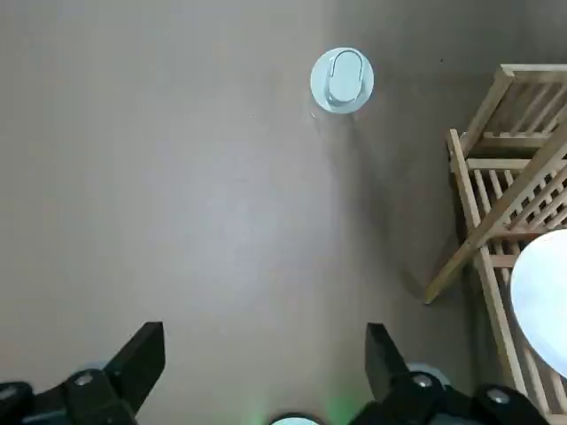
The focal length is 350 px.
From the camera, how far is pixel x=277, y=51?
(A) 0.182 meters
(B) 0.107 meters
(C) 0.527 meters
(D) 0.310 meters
(C) 0.527 meters
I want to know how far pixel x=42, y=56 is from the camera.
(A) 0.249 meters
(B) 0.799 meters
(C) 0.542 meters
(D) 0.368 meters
(C) 0.542 meters
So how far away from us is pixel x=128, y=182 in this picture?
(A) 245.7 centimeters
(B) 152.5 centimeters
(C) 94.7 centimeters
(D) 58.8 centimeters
(D) 58.8 centimeters
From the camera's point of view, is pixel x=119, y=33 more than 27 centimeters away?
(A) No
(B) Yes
(B) Yes
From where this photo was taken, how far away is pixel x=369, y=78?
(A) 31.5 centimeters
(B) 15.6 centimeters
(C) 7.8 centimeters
(A) 31.5 centimeters
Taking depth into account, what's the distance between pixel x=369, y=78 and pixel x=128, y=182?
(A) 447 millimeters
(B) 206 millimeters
(A) 447 millimeters
